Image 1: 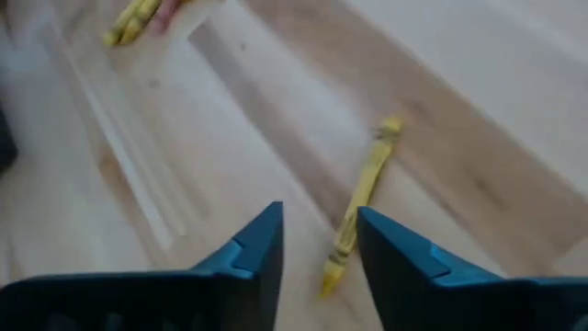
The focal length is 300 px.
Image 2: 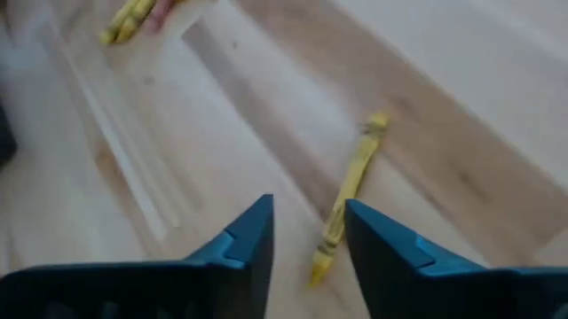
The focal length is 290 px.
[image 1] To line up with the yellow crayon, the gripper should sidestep right.
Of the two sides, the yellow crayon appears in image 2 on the right.
